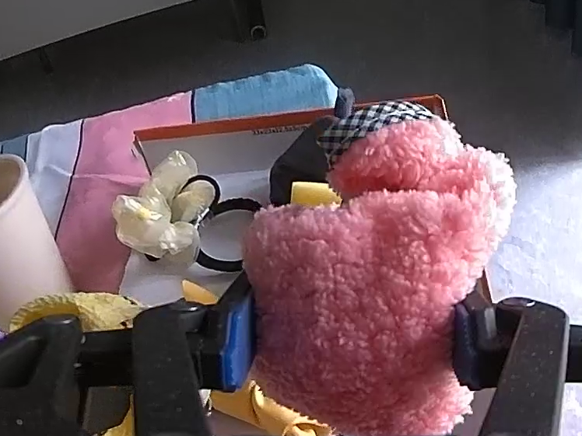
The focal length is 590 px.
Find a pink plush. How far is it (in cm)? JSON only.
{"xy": [356, 284], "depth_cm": 10.9}
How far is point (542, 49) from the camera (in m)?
1.15
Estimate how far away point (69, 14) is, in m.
1.16
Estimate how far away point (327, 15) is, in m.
1.41
